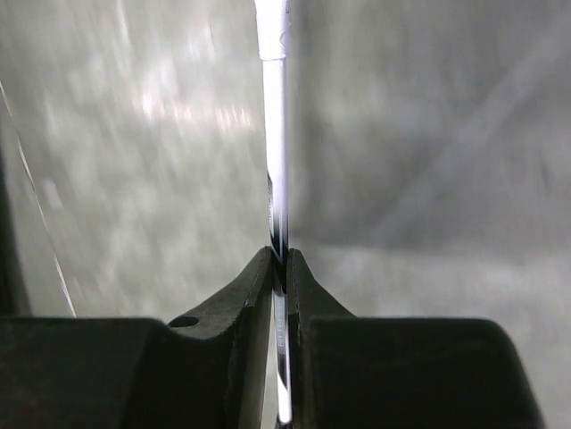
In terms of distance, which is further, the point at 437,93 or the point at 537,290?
the point at 537,290

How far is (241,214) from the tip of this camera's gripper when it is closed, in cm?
2.8

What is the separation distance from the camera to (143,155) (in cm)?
14.9

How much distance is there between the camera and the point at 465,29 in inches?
4.46

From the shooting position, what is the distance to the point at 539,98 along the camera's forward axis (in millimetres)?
122

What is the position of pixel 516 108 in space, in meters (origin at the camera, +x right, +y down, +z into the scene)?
(0.081, -0.037, 0.125)

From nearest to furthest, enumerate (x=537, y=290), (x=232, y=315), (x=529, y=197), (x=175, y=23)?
(x=232, y=315) → (x=175, y=23) → (x=529, y=197) → (x=537, y=290)

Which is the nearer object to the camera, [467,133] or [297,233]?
[467,133]

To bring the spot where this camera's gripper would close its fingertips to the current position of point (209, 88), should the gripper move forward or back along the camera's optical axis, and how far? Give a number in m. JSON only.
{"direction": "back", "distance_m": 0.018}

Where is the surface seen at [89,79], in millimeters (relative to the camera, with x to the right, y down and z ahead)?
(-78, -51, 133)

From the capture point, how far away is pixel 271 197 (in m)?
0.124

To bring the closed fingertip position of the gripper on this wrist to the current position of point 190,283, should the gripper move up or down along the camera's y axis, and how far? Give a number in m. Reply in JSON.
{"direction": "down", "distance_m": 0.020}

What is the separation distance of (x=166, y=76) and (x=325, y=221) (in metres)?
0.087

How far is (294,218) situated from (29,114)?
0.119m

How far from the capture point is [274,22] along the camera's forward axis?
0.321 ft

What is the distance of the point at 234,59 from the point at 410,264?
118 mm

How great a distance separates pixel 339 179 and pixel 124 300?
0.143 meters

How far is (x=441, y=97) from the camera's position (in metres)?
0.125

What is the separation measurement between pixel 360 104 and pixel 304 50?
2.8 centimetres

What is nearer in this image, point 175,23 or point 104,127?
point 175,23

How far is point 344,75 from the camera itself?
12.4 cm

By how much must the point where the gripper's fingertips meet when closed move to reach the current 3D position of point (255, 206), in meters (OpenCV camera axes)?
(-0.011, -0.021, 0.008)

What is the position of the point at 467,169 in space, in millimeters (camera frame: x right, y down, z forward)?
(70, -17, 139)

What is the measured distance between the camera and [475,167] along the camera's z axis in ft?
0.453

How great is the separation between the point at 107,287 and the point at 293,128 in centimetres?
14.1

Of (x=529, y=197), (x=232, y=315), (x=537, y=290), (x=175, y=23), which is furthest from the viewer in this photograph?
(x=537, y=290)

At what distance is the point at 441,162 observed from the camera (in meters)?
0.138
